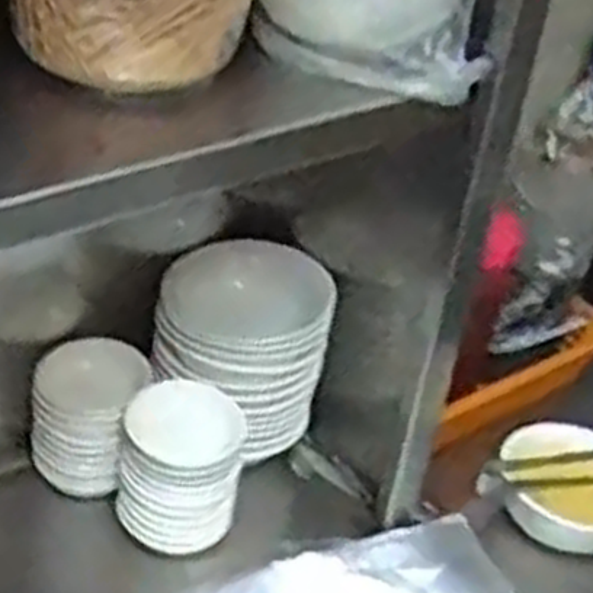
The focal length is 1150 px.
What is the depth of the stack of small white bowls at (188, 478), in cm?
73.3
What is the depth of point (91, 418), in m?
0.739
